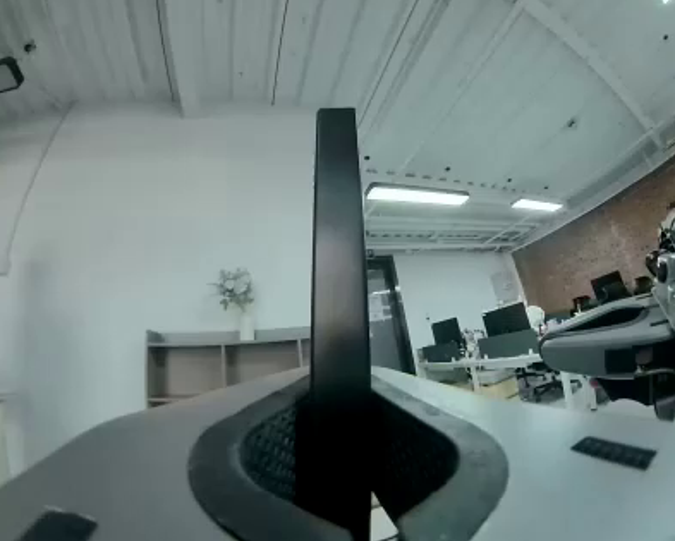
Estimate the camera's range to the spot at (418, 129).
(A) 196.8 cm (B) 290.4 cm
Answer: (A) 196.8 cm
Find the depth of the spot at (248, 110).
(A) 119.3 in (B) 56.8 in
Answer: (B) 56.8 in
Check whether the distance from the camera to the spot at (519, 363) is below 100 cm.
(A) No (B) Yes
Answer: (A) No
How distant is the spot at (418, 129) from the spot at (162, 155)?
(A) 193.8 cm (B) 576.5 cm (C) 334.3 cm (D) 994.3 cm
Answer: (A) 193.8 cm
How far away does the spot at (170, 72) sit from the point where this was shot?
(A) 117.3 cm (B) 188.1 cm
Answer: (A) 117.3 cm
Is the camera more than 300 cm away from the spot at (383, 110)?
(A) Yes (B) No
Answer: (B) No
